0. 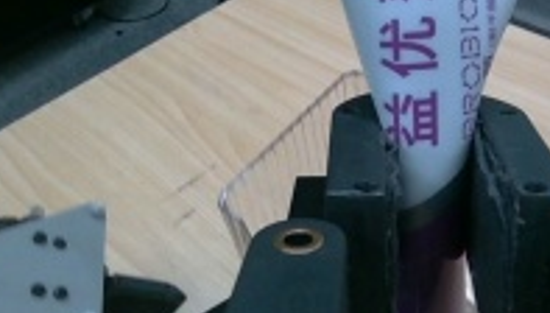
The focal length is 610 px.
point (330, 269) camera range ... 6.6 centimetres
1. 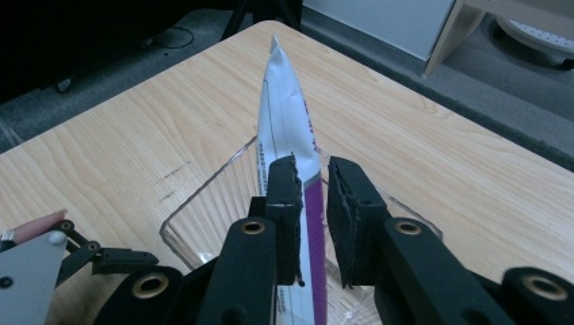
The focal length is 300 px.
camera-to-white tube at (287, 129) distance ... 13.8 centimetres
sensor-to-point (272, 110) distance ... 14.0 centimetres
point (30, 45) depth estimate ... 108.1 centimetres
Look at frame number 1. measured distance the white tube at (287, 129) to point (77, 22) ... 140.4 centimetres
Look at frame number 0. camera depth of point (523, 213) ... 7.1 centimetres
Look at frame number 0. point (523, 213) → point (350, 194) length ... 2.1 centimetres
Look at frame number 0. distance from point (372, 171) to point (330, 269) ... 1.7 centimetres
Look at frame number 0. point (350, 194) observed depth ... 7.5 centimetres
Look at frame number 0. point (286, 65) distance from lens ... 48.4 centimetres
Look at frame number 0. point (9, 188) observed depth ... 42.7 centimetres
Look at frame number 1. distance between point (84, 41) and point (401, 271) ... 152.4 centimetres
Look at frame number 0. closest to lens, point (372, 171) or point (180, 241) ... Point (372, 171)
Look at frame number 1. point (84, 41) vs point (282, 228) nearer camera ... Point (282, 228)
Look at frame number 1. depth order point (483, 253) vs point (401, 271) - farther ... Point (483, 253)
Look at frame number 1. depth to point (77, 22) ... 114.5 centimetres
